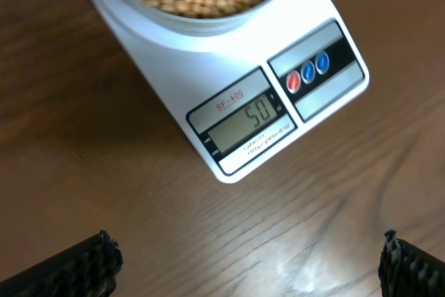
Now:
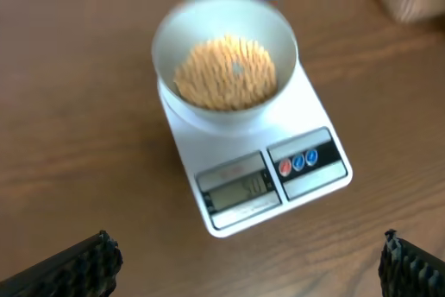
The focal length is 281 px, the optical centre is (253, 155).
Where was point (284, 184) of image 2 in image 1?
[295, 103]
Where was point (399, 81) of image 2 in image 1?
out of view
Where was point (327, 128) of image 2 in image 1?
[335, 20]
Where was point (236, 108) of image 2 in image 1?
[225, 10]
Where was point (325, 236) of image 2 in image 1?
[346, 153]
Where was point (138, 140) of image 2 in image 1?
[87, 79]
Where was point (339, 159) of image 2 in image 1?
[354, 60]
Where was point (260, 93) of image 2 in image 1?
out of view
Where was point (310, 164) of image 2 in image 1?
[321, 72]
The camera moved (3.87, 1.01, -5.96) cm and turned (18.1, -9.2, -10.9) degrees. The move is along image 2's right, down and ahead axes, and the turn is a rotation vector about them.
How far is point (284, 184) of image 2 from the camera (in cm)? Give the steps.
Match in image 1: (295, 103)
Lens distortion: small
With the camera's turn undone = (295, 103) rotated by (-18.1, 9.2, 10.9) degrees = (343, 206)
Disparity in x = 343 - 284 = 59 px
Pixels from centre = 343 - 253 = 90 px
Depth = (focal length · move right - pixels from centre · move ahead) / disparity = (281 · 3.87 - 90 · (-5.96)) / 59 = (1087.47 - (-536.4)) / 59 = 1623.87 / 59 = 27.5 cm
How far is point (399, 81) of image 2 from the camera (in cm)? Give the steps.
Match in image 1: out of view, so can't triangulate
Depth ≈ 33.2 cm
